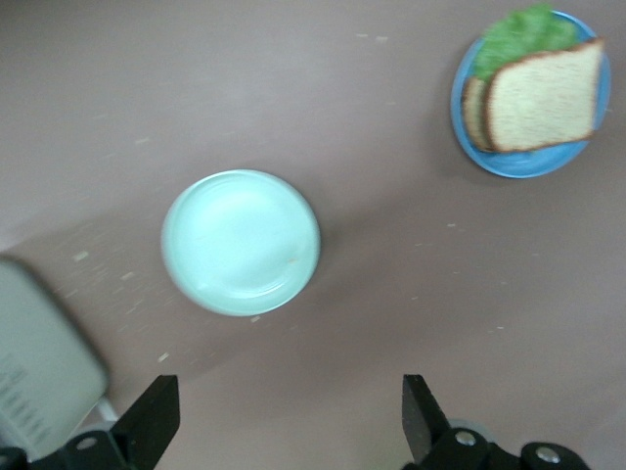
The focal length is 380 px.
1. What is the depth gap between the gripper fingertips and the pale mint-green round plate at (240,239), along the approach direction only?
Roughly 0.357 meters ahead of the tips.
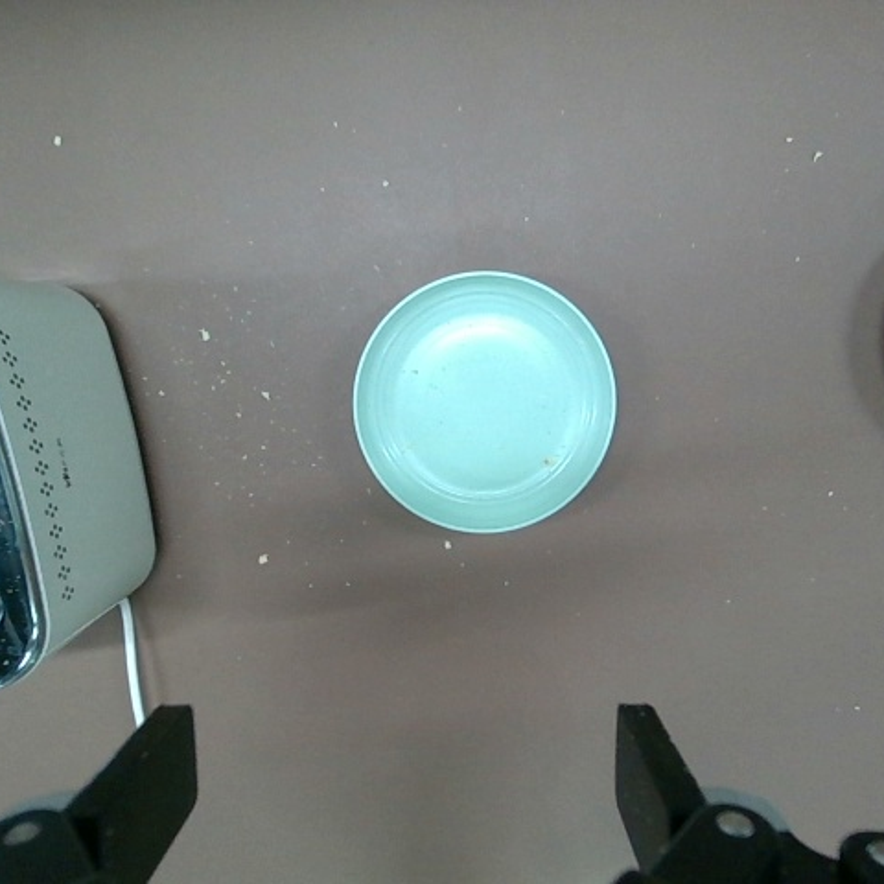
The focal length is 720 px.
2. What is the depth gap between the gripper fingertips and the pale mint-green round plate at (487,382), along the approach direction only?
Roughly 0.400 meters ahead of the tips.
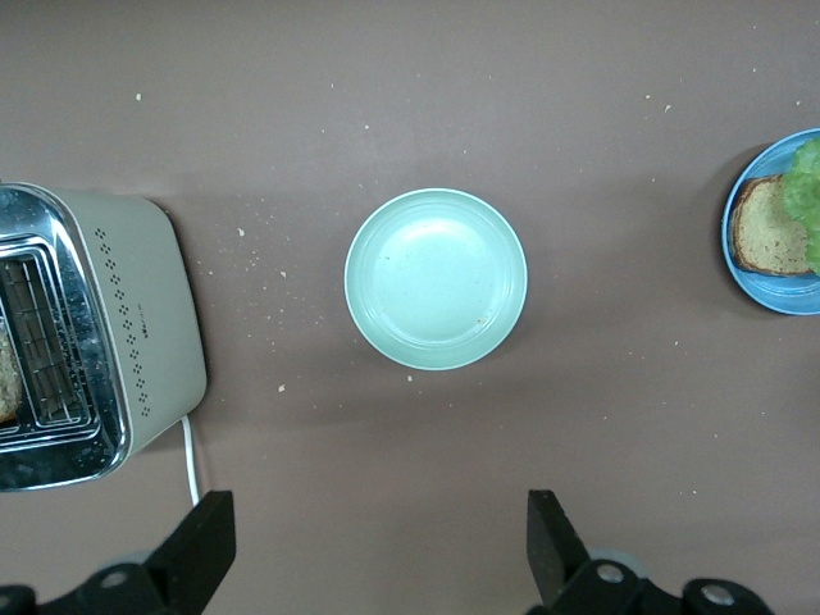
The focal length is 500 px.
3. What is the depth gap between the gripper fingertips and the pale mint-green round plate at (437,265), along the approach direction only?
Roughly 0.400 meters ahead of the tips.
